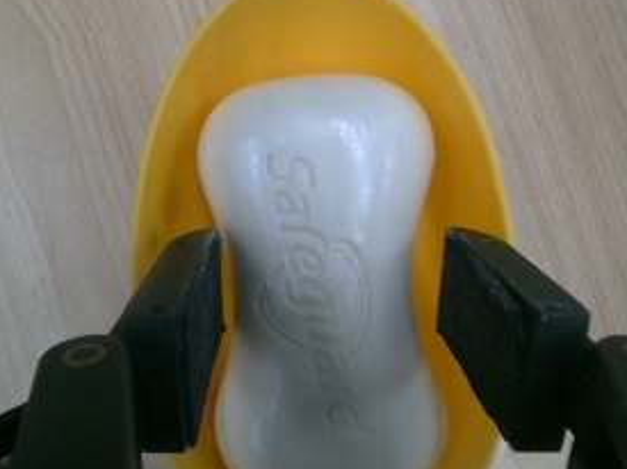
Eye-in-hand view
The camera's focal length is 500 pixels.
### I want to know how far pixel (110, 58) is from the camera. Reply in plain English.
0.160 m from the camera.

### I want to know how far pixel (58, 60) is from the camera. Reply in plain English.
0.160 m from the camera.

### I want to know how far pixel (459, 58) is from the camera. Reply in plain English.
0.160 m from the camera.

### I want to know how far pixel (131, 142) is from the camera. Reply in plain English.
0.158 m from the camera.

